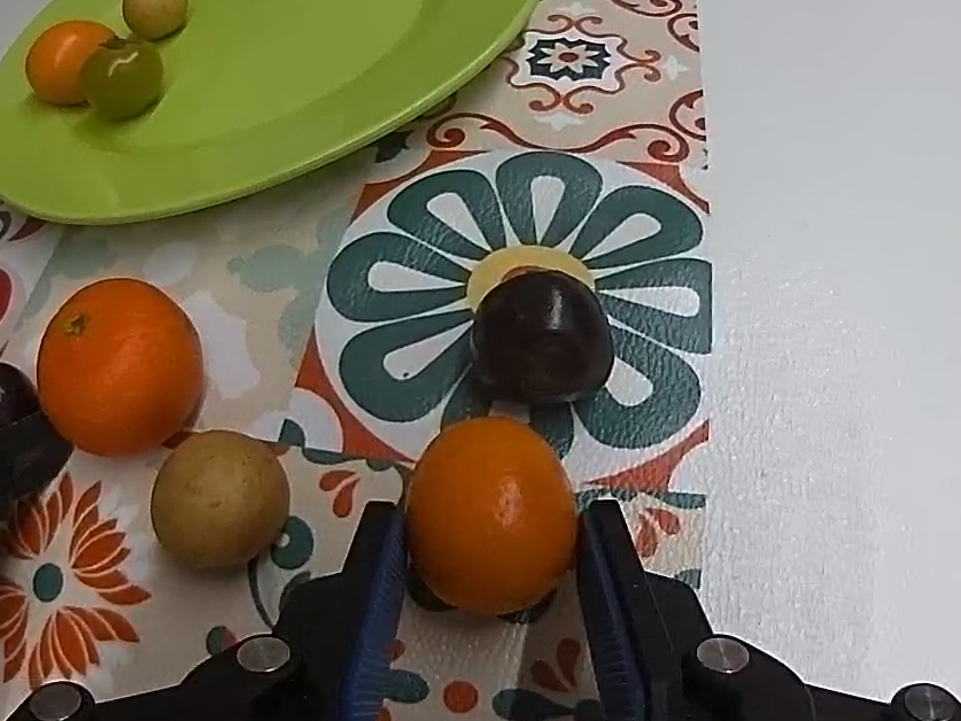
Query: will need to grip the dark purple fruit at (541, 341), how wide is it
In centimetres, please. No need to be exact. Don't use digits.
Result: Three centimetres
Query: For a two-finger grasp, how wide is the small orange at (490, 512)? In centimetres, please. No need to be exact. Don't use digits.
Result: Three centimetres
Query: Between the green plate and the small orange at (490, 512), which is at greater depth?
Result: The green plate
